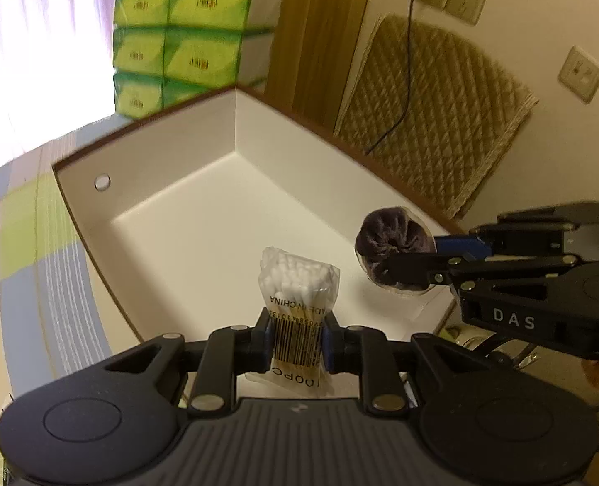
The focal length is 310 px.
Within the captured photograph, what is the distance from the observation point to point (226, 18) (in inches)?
12.12

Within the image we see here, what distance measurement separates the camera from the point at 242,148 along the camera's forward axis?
0.418 meters

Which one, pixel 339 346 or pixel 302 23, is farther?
pixel 302 23

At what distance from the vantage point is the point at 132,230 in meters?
0.332

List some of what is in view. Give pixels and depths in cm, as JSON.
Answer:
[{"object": "open box", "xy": [235, 115], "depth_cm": 38.5}]

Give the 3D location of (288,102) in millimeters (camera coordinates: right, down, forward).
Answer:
(-30, -373, 763)

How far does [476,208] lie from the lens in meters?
0.704

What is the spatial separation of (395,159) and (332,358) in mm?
731

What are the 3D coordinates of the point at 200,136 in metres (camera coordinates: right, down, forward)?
(-0.126, -0.136, 0.364)

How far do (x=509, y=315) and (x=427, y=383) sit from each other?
0.178 ft

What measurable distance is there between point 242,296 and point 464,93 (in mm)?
592

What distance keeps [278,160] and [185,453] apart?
14.26 inches

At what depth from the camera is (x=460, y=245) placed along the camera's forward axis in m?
0.173

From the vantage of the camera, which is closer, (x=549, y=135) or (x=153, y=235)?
(x=153, y=235)

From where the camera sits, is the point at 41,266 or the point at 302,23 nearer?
the point at 41,266

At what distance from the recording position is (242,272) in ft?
1.071

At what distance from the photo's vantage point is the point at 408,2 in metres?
0.554

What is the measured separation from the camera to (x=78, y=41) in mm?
777
